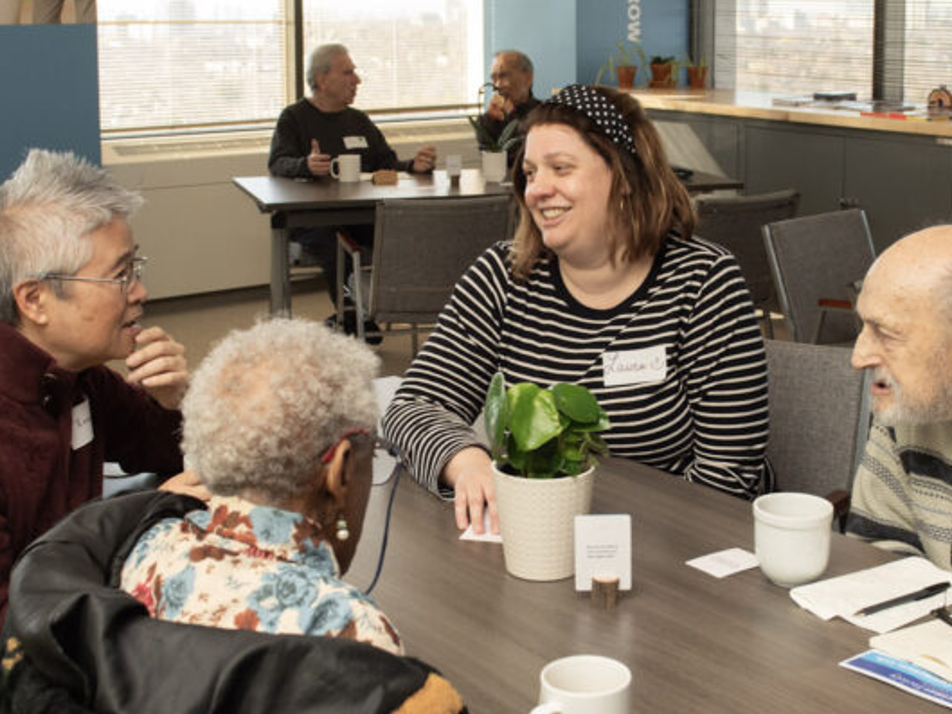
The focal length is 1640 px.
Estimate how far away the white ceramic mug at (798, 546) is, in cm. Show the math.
Opposite edges: (791, 492), (791, 588)
True span ≈ 12.3 cm
Apparent span = 588 - 492 = 96 px
Depth = focal length · true span / apparent span = 1640 · 12.3 / 96 = 210.1 cm
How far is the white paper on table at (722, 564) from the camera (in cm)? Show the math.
Opposite edges: (694, 569), (754, 553)
True span ≈ 8.4 cm
Apparent span = √((754 - 694)² + (569 - 553)²) = 62 px
Depth = focal length · true span / apparent span = 1640 · 8.4 / 62 = 222.2 cm
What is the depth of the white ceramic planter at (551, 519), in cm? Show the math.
Opposite edges: (544, 478), (544, 582)
True span ≈ 13.6 cm
Apparent span = 582 - 478 = 104 px
Depth = focal length · true span / apparent span = 1640 · 13.6 / 104 = 214.5 cm
